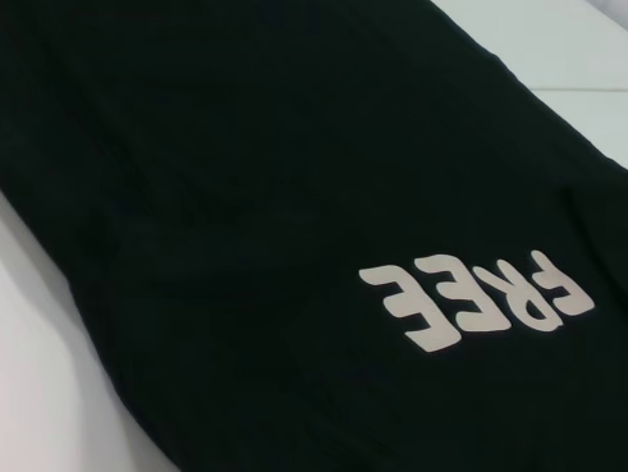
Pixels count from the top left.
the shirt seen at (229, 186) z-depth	15.3 inches
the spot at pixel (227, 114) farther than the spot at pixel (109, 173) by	3.4 inches
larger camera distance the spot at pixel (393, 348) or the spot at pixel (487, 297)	the spot at pixel (487, 297)
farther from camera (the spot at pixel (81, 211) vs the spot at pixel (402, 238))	the spot at pixel (402, 238)
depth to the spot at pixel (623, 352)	16.6 inches
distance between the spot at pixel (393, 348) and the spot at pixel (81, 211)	5.8 inches
